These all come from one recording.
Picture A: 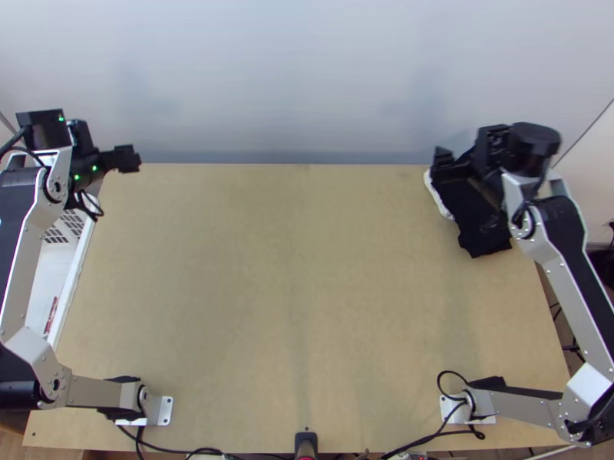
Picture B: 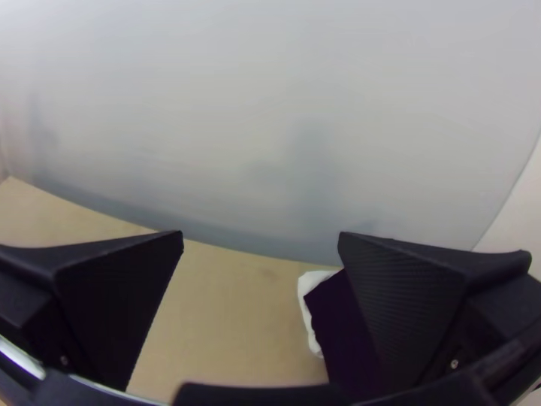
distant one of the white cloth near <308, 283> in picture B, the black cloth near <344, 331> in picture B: The white cloth.
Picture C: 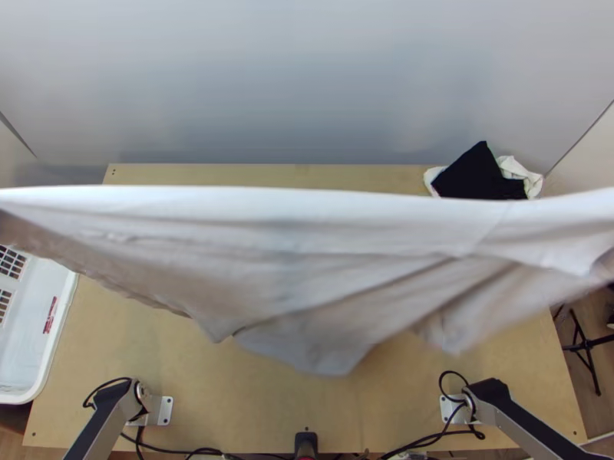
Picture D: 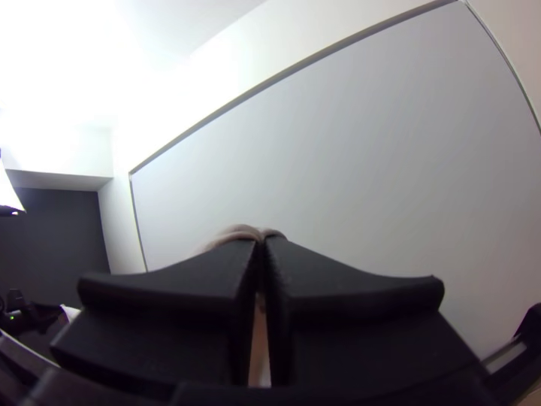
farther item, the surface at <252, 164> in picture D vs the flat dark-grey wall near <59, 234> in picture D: The flat dark-grey wall near <59, 234> in picture D.
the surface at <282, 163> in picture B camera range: 52.0 cm.
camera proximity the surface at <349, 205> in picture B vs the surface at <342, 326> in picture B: The surface at <342, 326> in picture B.
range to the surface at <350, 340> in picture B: 31.2 cm.
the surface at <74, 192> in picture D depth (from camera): 151.2 cm.
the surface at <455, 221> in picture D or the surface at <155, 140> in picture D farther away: The surface at <155, 140> in picture D.
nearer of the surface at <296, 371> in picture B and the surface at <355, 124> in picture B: The surface at <296, 371> in picture B.
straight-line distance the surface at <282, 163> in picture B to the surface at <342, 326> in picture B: 33.0 cm.
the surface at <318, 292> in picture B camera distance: 40.2 cm.
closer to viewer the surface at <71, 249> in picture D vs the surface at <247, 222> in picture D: The surface at <247, 222> in picture D.
